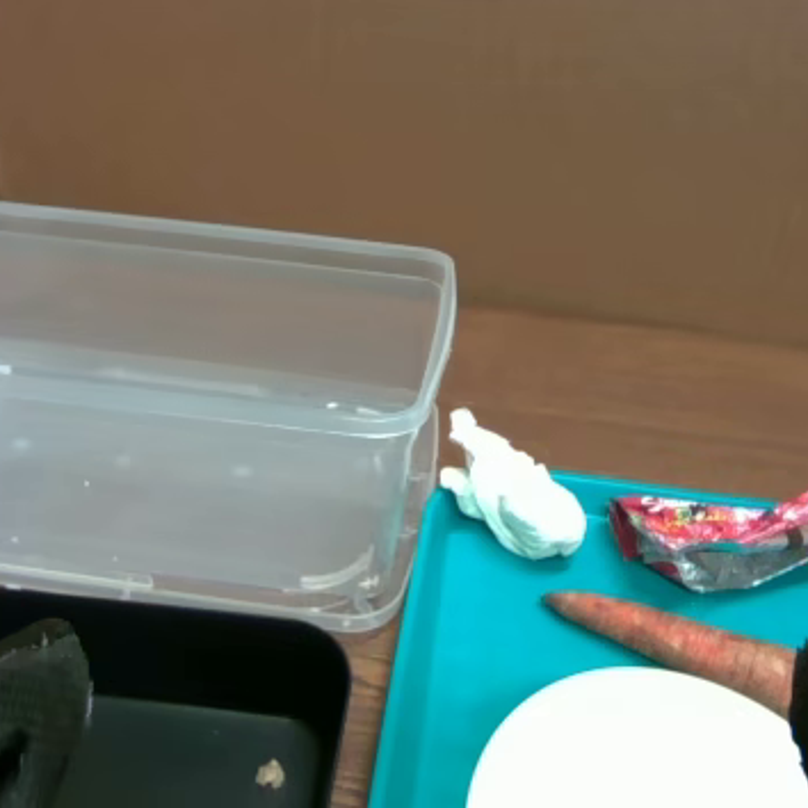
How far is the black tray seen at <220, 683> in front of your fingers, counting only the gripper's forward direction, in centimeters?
12.2 cm
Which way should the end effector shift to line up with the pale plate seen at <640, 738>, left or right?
right
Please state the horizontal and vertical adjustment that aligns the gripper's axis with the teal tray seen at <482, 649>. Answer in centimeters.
1.7 cm to the right, then 15.3 cm down
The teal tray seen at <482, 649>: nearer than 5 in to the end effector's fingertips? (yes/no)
no
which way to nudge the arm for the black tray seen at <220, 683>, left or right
left
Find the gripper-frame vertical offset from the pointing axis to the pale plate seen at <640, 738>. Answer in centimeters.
12.5 cm down
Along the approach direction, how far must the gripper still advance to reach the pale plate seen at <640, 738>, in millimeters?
91 mm
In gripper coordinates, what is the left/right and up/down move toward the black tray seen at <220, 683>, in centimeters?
7.9 cm to the left, then 13.6 cm down
